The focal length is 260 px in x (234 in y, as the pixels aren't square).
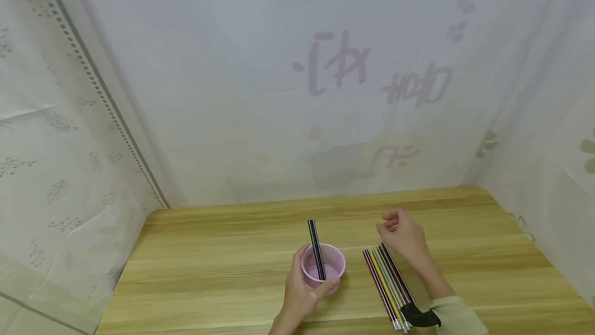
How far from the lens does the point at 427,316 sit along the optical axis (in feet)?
1.390

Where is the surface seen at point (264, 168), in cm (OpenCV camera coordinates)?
(-8.3, 0.3, 64.6)

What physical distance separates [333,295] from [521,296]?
0.386m

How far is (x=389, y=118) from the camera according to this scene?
0.605m

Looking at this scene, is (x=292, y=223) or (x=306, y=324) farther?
(x=292, y=223)

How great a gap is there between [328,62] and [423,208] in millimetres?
505

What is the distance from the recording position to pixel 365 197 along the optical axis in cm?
76.3

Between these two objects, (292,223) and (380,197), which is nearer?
(292,223)

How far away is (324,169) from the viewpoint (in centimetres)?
67.7

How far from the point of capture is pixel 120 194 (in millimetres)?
574

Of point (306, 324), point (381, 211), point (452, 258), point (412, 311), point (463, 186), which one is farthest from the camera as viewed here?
point (463, 186)

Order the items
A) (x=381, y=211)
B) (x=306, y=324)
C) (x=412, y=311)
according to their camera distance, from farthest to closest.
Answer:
(x=381, y=211)
(x=306, y=324)
(x=412, y=311)

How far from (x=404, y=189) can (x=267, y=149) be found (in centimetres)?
44.7

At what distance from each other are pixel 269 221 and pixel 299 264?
0.209 meters

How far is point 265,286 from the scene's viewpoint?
582 mm

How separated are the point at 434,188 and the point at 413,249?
0.406 meters

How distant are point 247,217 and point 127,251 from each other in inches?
12.46

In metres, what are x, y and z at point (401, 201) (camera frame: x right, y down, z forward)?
(0.294, 0.108, 0.753)

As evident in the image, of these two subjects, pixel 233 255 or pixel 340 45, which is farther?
pixel 233 255

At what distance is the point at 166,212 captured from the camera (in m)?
0.743

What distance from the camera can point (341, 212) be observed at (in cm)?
71.5

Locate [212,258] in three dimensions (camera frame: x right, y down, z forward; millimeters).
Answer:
(-217, 256, 638)

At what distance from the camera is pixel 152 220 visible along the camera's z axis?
2.366 feet
